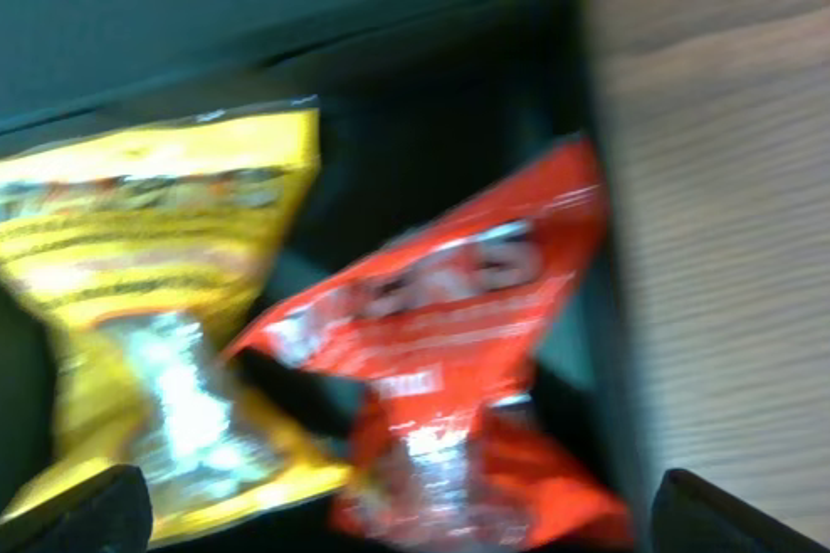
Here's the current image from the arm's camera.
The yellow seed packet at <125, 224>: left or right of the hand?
left

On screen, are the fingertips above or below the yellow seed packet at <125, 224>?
below

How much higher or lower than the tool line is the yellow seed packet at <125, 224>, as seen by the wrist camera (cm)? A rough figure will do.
2 up

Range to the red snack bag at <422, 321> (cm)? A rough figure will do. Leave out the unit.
15

